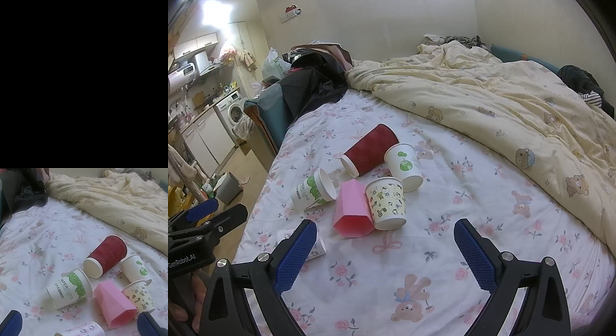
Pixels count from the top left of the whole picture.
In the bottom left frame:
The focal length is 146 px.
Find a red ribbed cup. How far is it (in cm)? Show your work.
Position in the image: (106, 256)
Endpoints: (96, 247), (112, 267)
Size in pixels = sqrt((112 - 96)**2 + (267 - 247)**2) = 26 px
Actual size ~ 7.0 cm
Distance = focal length * actual size / size in pixels = 146 * 7.0 / 26 = 39.3 cm
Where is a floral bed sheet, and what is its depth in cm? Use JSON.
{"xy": [31, 252], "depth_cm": 43.2}
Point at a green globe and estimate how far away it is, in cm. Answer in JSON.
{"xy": [143, 271], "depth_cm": 35.6}
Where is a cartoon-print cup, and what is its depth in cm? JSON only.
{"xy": [141, 295], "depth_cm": 29.1}
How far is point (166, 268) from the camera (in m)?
0.43
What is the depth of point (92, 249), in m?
0.48
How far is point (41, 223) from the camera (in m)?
0.56
